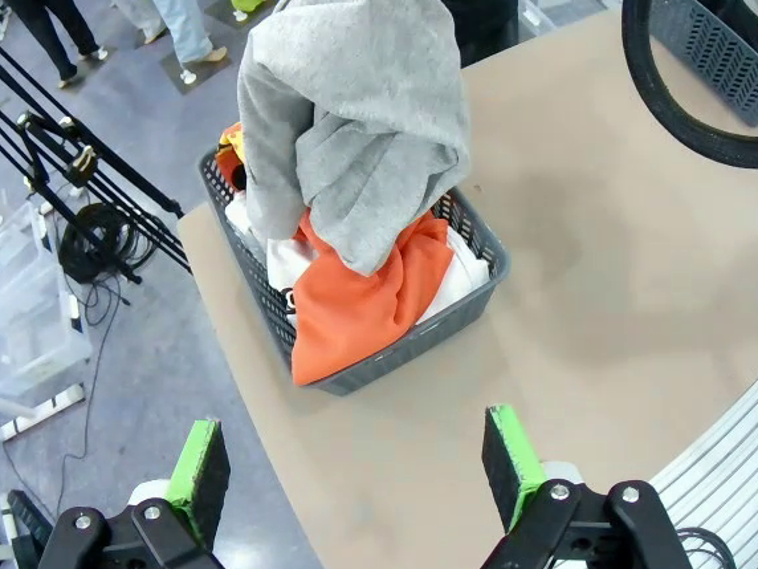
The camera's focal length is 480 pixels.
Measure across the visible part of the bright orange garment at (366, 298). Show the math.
Real size ≈ 12.7 cm
Opposite edges: (295, 299), (434, 298)
Size in the image = sqrt((434 - 295)^2 + (299 - 298)^2) = 139 px
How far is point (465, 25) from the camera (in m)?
0.78
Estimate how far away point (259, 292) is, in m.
0.45
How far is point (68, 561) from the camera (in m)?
0.07
